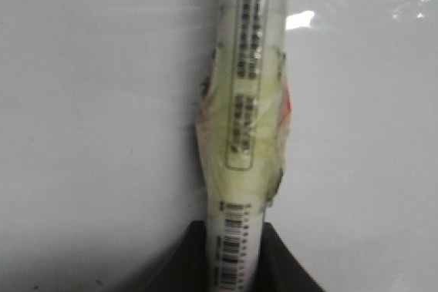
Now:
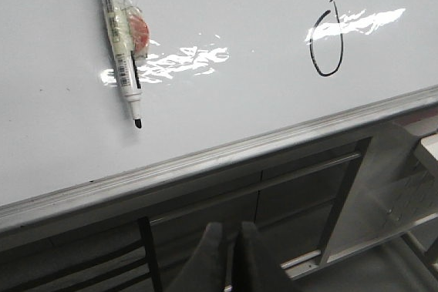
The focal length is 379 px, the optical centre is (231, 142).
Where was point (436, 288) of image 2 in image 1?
out of view
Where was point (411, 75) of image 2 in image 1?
out of view
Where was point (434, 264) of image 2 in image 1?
out of view
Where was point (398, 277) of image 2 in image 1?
out of view
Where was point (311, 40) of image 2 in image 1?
out of view
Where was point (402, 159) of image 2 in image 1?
out of view
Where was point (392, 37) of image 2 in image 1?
out of view
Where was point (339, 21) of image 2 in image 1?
out of view
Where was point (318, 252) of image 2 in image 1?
out of view
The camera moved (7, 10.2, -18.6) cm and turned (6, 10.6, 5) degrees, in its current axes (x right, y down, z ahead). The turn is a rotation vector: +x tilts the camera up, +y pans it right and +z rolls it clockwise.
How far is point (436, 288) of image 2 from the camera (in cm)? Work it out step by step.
Match in image 1: out of view, so can't triangulate
Depth by eye ≈ 113.0 cm
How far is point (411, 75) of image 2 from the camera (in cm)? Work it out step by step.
Match in image 1: out of view, so can't triangulate
Depth by eye ≈ 40.8 cm
